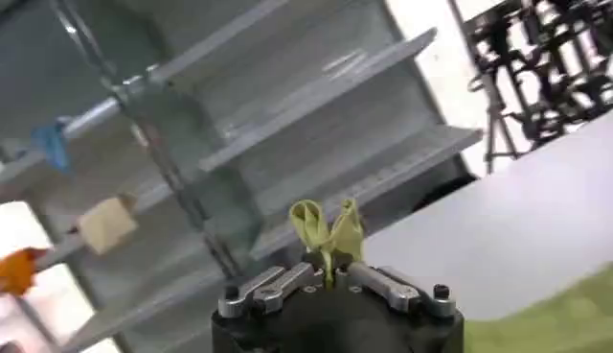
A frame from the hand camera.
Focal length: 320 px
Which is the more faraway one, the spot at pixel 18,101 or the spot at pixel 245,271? the spot at pixel 18,101
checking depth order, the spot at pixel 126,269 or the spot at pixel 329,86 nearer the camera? the spot at pixel 329,86
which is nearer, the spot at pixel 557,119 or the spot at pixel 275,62 the spot at pixel 557,119
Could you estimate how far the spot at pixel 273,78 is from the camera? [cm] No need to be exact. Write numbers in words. one hundred forty-one centimetres
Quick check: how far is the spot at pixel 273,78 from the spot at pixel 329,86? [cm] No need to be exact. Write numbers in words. forty-seven centimetres
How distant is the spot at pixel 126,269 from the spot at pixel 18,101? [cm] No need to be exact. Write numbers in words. eighty-five centimetres
